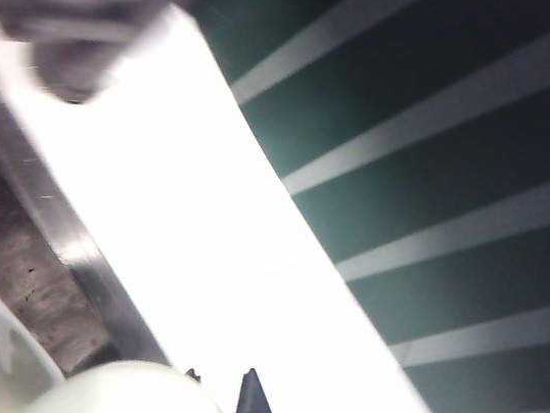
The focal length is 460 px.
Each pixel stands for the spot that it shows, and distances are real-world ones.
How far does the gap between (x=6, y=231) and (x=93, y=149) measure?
7.7 centimetres

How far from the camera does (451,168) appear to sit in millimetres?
285

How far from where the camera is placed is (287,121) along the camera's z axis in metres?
0.321

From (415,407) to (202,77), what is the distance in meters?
0.292

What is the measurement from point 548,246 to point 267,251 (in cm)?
18.6

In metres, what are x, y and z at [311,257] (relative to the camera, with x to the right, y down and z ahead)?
(0.027, 0.037, 0.343)

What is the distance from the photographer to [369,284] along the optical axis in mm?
343

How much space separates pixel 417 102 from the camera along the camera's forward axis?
0.279 metres

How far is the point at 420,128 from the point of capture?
283 mm

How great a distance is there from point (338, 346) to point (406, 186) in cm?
13.9

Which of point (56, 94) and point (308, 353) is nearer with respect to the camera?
point (56, 94)

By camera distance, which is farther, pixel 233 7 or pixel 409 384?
pixel 409 384

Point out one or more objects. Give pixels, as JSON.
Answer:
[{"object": "curved pale handle", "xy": [112, 407]}]

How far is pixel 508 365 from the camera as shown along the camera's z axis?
32.2 centimetres

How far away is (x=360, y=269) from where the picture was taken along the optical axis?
34.1cm

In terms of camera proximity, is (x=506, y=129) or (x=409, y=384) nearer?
(x=506, y=129)

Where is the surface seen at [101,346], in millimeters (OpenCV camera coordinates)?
(-95, 76, 254)

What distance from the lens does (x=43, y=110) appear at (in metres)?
0.284
